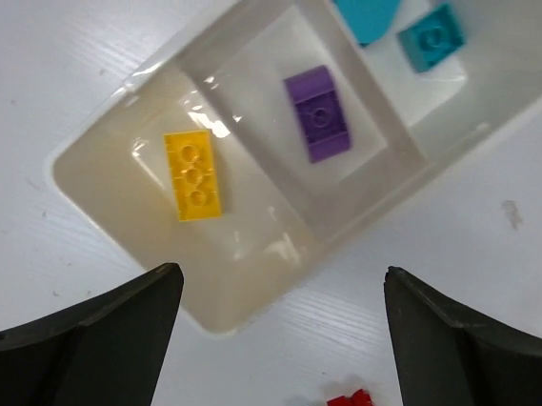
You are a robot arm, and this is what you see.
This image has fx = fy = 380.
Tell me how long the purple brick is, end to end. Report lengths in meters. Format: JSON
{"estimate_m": 0.060}

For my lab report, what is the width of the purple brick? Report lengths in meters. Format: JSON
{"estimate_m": 0.032}

